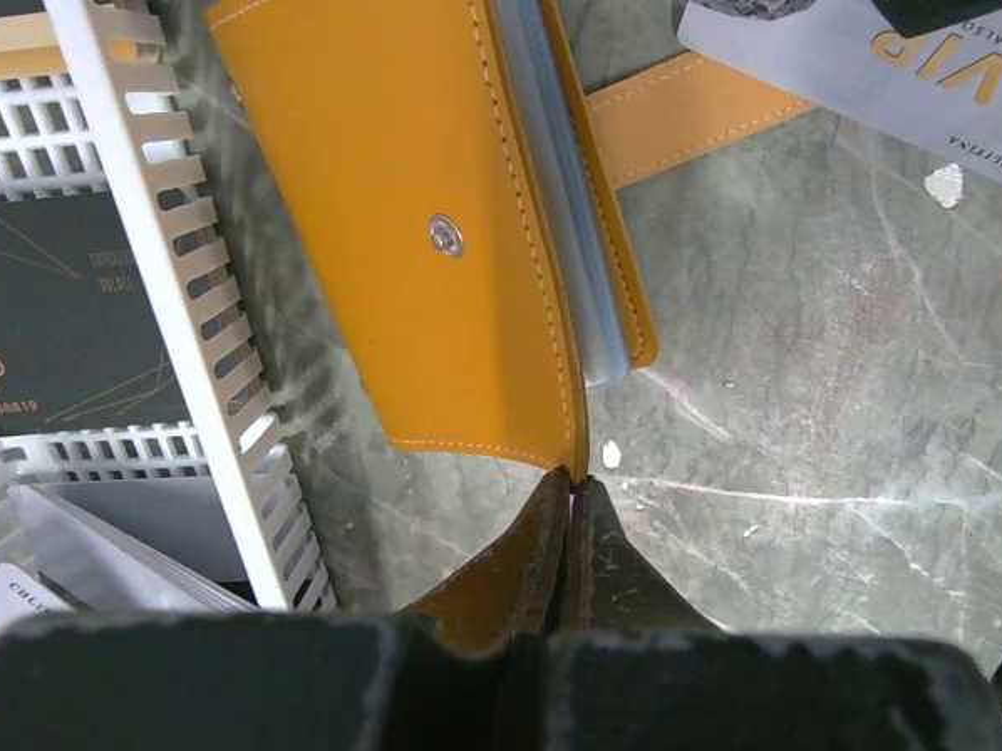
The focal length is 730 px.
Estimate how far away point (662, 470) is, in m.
0.202
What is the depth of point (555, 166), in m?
0.150
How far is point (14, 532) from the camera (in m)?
0.203
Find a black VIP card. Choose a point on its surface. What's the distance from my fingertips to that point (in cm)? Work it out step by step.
Where the fingertips would meet: at (578, 492), depth ~ 14.9 cm
Black VIP card: at (30, 344), depth ~ 17.7 cm
Forward = object depth - fingertip depth = 17.7 - 14.9 = 2.8 cm
Right of the fingertips ~ -13.7 cm
Down from the fingertips ~ -3.3 cm
Distance = sqrt(forward**2 + right**2 + down**2) = sqrt(2.8**2 + (-13.7)**2 + (-3.3)**2) = 14.4 cm
